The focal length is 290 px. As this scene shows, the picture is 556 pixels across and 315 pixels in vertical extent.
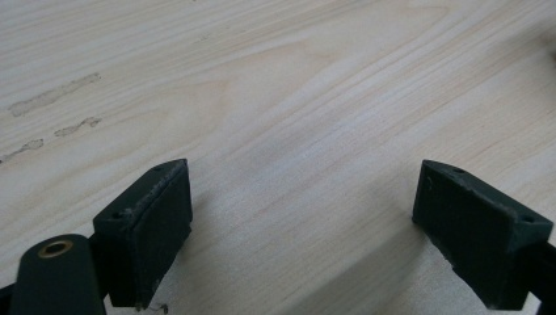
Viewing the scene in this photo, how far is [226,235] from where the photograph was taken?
103 mm

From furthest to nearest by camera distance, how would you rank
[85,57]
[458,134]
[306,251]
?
[85,57] → [458,134] → [306,251]

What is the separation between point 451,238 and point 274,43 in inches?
4.65

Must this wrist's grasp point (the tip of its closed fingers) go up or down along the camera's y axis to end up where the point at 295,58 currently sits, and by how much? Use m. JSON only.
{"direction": "up", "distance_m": 0.057}

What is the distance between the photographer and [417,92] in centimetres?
13.2

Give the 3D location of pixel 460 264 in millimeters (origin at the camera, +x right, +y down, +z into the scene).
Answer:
(48, 28, 74)

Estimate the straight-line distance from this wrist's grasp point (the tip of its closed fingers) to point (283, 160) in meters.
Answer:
0.01

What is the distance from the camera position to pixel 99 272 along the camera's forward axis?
0.06 meters

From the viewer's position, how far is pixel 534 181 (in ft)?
0.37

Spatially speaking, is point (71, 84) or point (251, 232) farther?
point (71, 84)

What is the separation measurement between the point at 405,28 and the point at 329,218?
0.378 ft

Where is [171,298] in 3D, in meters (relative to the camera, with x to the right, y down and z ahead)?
(-0.036, 0.047, 0.094)

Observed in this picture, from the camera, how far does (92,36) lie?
0.15 metres

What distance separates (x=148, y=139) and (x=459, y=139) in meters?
0.13

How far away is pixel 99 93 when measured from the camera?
13.3 cm

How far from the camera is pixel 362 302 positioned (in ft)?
0.30

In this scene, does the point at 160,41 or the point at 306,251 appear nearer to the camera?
the point at 306,251

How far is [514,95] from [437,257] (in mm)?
90

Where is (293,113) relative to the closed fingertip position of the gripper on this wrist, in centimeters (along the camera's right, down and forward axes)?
(-0.3, -2.7, 1.4)

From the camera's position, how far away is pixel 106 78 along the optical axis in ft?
0.45

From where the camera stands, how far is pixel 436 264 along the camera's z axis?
0.10 metres

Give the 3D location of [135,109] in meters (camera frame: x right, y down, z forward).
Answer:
(-0.065, -0.022, 0.129)

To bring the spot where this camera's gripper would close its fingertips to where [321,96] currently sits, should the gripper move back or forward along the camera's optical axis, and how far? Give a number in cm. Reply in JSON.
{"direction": "forward", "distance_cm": 1.8}

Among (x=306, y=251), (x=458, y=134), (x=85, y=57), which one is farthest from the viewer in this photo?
(x=85, y=57)

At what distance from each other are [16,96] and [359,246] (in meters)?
0.17

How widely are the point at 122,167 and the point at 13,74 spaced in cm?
8.3

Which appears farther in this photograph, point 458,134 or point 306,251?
point 458,134
